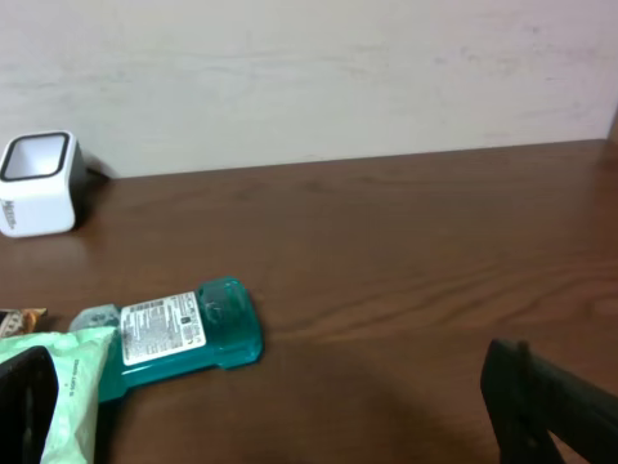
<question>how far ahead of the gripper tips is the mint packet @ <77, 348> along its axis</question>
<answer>Around 135 millimetres forward.</answer>
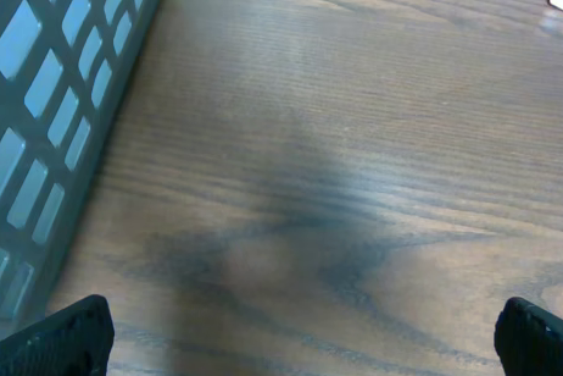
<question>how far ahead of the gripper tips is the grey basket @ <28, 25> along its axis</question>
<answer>Around 84 millimetres forward.</answer>
